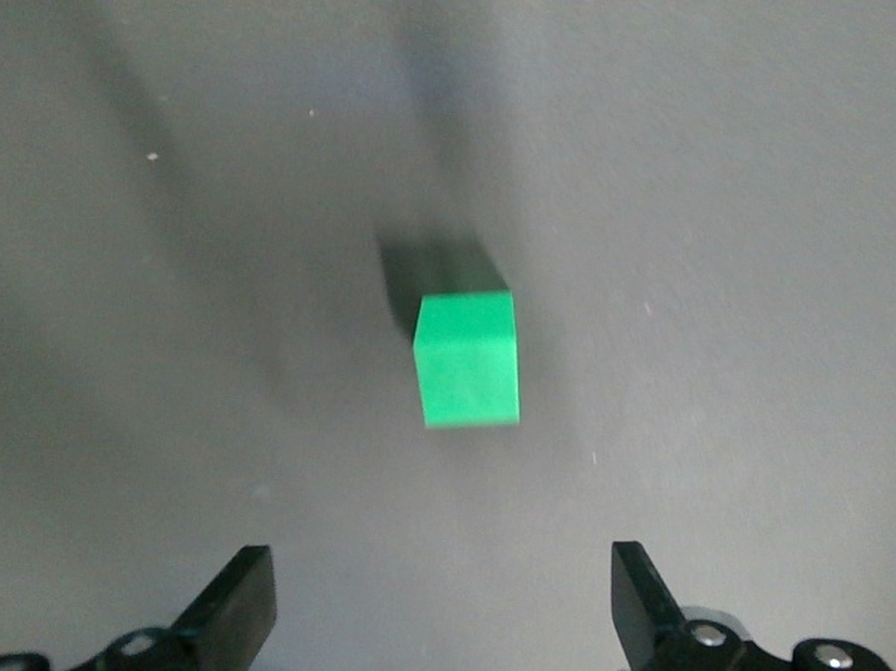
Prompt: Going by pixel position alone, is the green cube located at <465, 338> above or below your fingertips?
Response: In the image, the green cube located at <465, 338> is above the fingertips.

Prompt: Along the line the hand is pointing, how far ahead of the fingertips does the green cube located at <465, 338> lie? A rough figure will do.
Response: 4 centimetres along the approach axis.

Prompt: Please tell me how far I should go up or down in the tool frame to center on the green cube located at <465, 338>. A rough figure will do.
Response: It's 7 centimetres up.

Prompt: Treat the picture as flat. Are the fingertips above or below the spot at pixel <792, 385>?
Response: In the picture, the fingertips are below the spot at pixel <792, 385>.

